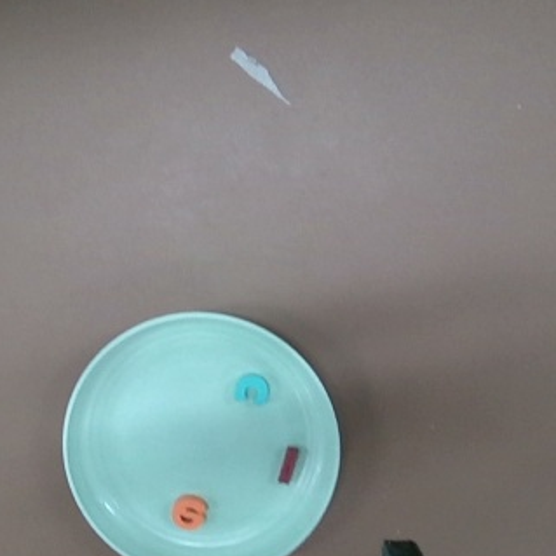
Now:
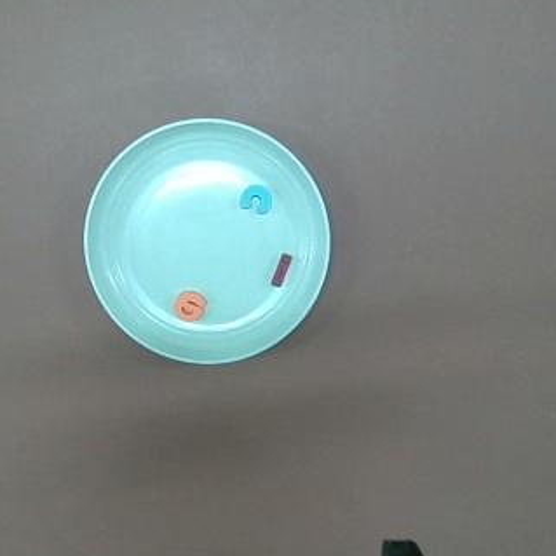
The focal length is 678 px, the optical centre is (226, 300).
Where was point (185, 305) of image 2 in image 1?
[184, 513]
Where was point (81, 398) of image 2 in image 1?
out of view
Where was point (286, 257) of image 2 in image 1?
[292, 450]
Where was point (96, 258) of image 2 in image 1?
[81, 478]
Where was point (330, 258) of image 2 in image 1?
[342, 450]
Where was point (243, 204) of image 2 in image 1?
[237, 396]
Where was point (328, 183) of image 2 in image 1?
[332, 363]
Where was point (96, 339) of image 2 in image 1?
[90, 552]
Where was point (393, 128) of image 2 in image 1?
[399, 295]
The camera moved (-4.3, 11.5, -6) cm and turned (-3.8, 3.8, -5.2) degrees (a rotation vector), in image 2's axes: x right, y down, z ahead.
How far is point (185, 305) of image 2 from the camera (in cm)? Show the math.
Match in image 1: (184, 513)
Lens distortion: small
Corrected for the turn = (184, 513) rotated by (3.8, -3.8, 5.2) degrees = (123, 459)
Disparity in y = 459 - 305 = 154 px
Pixels from centre = 459 - 300 = 159 px
Depth = (focal length * move down - pixels from centre * move ahead) / disparity = (678 * 11.5 - 159 * (-6)) / 154 = (7797 - (-954)) / 154 = 8751 / 154 = 56.8 cm
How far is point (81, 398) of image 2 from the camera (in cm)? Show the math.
Match in image 1: out of view, so can't triangulate
Depth by eye ≈ 58.9 cm
